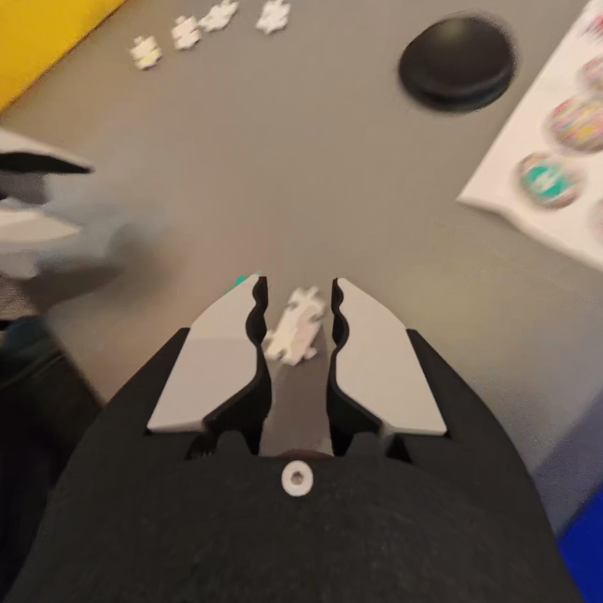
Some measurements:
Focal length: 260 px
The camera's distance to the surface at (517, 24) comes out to 0.214 m.
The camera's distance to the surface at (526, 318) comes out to 0.175 m.
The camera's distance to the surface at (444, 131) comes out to 0.208 m.
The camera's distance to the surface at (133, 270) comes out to 0.228 m.
